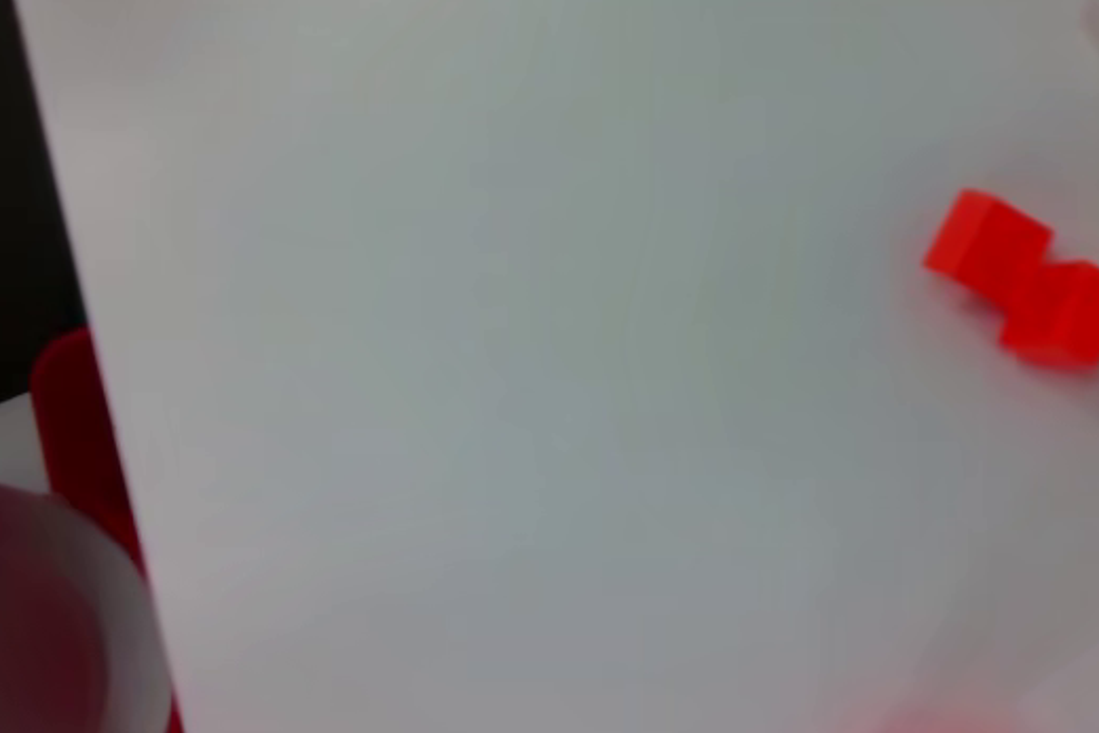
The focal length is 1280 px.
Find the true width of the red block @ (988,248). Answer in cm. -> Approx. 1.8 centimeters.
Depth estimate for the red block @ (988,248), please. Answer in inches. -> Approx. 8.9 inches.
